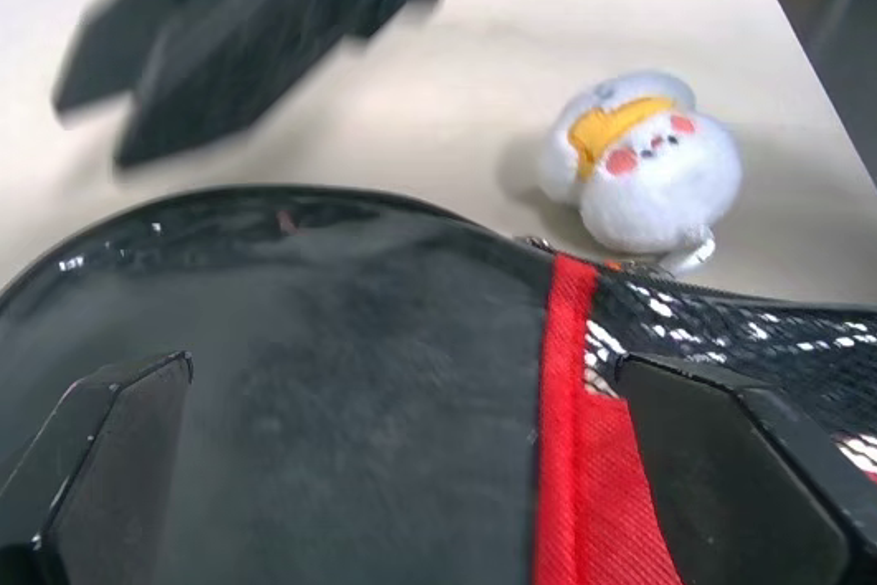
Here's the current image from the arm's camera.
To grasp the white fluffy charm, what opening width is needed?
The white fluffy charm is approximately 6.1 centimetres in width.
